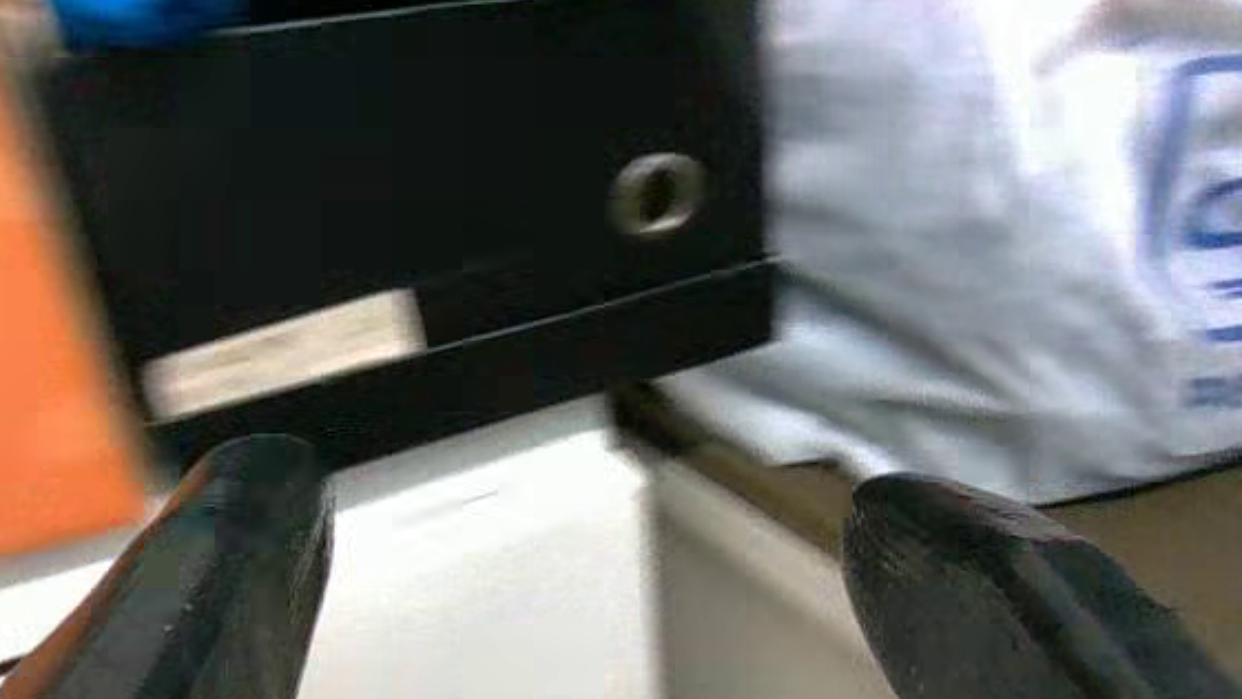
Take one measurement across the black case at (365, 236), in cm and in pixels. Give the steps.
Actual span ≈ 19.3 cm
Edge pixels: (97, 272), (759, 185)
Span in the image = √((759 - 97)² + (272 - 185)²) = 668 px
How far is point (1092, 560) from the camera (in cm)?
7.2
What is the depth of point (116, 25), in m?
0.190
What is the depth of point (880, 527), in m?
0.094
